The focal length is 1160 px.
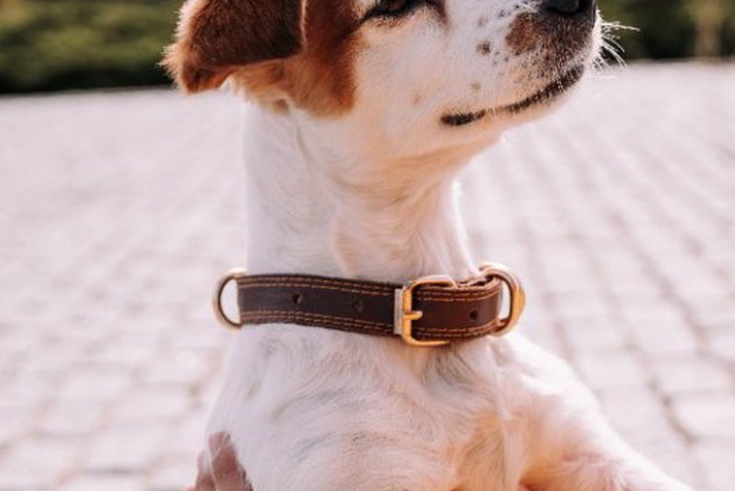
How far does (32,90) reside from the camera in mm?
20035

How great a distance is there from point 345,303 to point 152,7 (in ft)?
81.8

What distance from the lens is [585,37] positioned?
8.18 feet

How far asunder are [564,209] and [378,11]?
6247mm

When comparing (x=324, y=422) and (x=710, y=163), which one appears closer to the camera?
(x=324, y=422)

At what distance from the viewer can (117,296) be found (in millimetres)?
7125

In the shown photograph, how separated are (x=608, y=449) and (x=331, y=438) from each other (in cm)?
55

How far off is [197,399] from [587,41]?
10.7 ft

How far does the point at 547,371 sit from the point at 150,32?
21.2 m

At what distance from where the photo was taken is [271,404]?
1991 mm

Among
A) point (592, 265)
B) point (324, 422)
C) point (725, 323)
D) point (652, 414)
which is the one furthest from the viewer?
point (592, 265)

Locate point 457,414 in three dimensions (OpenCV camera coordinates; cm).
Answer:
(16, 30, 201)

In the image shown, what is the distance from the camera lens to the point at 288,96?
2.41 meters

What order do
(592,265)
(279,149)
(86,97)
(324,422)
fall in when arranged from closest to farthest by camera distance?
(324,422)
(279,149)
(592,265)
(86,97)

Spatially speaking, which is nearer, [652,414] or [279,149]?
[279,149]

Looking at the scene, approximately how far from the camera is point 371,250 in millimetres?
2222

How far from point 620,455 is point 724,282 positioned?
453 cm

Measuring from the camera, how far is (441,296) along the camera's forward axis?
6.82 feet

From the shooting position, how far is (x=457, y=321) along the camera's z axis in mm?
2077

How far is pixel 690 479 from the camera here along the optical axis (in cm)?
395

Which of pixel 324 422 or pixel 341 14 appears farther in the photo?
pixel 341 14

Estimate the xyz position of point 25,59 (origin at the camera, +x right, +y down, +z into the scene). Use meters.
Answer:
(-5.79, -3.16, 20.35)

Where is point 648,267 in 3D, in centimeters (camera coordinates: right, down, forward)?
(168, 13, 680)
